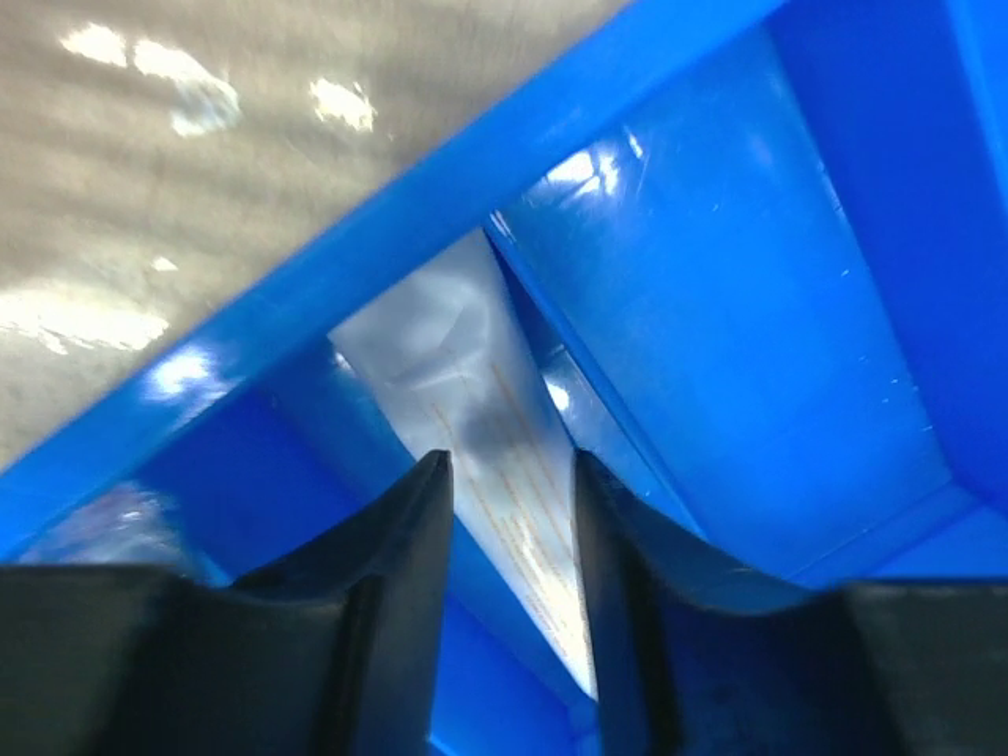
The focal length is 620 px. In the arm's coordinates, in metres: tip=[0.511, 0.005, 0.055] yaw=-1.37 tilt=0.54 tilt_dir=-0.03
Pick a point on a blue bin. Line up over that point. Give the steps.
Blue bin: at (394, 219)
Spot straight below the gripper: (506, 448)
Offset right in the image ≈ -0.021 m
Offset up in the image ≈ 0.061 m
Image right, in the arm's axes = (cos(yaw), sin(yaw)) = (cos(-1.37), sin(-1.37)) = (0.199, -0.980)
Image up, in the arm's axes = (-sin(yaw), cos(yaw)) = (0.980, 0.199)
Move = offset right · image right + offset up · image up = -0.021 · (0.199, -0.980) + 0.061 · (0.980, 0.199) = (0.056, 0.033) m
Goal = tip + move = (0.511, 0.005) + (0.056, 0.033) = (0.567, 0.038) m
Distance to move = √(0.056² + 0.033²) = 0.065 m
Lined up before moving (within 0.02 m)? 0.065 ≥ 0.02, so no
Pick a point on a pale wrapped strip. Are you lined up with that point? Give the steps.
Pale wrapped strip: at (457, 378)
Spot straight below the gripper: (506, 448)
Offset right in the image ≈ -0.011 m
Offset up in the image ≈ 0.020 m
Image right, in the arm's axes = (cos(yaw), sin(yaw)) = (cos(-1.37), sin(-1.37)) = (0.199, -0.980)
Image up, in the arm's axes = (-sin(yaw), cos(yaw)) = (0.980, 0.199)
Move = offset right · image right + offset up · image up = -0.011 · (0.199, -0.980) + 0.020 · (0.980, 0.199) = (0.017, 0.015) m
Goal = tip + move = (0.511, 0.005) + (0.017, 0.015) = (0.528, 0.020) m
Distance to move = √(0.017² + 0.015²) = 0.023 m
Lined up (within 0.02 m)? 0.023 ≥ 0.02, so no
